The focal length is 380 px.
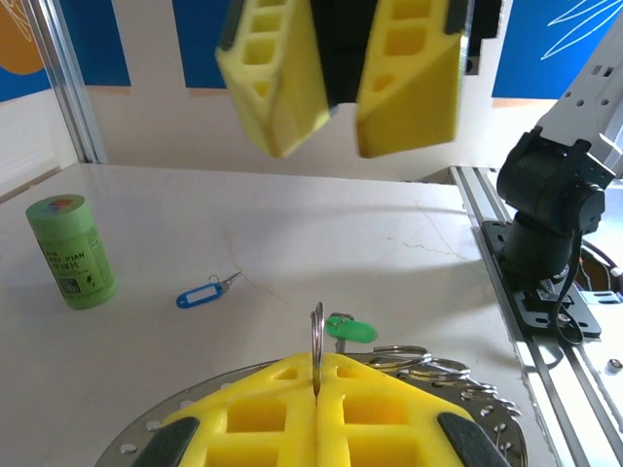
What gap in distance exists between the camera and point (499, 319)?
37.0 centimetres

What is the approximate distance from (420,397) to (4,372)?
1.276 feet

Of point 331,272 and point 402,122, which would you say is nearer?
point 402,122

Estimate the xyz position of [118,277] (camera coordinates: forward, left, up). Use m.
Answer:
(0.430, 0.219, -0.051)

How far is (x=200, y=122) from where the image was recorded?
0.738 metres

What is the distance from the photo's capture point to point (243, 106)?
117 mm

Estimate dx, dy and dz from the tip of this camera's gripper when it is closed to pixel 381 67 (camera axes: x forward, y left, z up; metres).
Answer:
(0.010, -0.017, 0.080)

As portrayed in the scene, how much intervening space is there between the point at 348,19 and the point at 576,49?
2.012ft

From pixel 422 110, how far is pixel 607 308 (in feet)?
1.307

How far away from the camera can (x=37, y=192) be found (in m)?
0.624

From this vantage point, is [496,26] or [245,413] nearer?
[245,413]

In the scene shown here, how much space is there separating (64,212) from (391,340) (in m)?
0.317

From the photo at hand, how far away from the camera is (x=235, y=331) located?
1.183 ft

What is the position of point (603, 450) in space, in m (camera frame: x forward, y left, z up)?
(0.263, -0.201, -0.151)

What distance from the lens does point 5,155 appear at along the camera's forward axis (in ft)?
2.069

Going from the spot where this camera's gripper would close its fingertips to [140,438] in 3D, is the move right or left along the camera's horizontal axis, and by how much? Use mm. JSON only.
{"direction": "left", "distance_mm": 125}

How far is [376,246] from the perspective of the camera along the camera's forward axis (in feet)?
1.569

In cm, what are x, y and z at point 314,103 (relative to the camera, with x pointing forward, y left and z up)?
(14.7, -0.1, 5.0)

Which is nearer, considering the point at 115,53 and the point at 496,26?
the point at 496,26

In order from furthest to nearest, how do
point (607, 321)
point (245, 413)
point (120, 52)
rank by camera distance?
point (120, 52), point (607, 321), point (245, 413)

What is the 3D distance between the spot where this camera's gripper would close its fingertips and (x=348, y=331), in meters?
0.270

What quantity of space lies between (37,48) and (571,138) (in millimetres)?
830

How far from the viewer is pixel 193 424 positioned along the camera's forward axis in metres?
0.063

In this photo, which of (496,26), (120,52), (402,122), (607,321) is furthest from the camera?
(120,52)

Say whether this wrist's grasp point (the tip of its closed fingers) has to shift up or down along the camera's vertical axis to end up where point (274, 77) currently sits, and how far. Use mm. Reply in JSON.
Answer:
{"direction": "up", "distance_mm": 81}

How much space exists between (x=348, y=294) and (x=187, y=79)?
1.739 feet

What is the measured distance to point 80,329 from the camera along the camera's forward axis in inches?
14.31
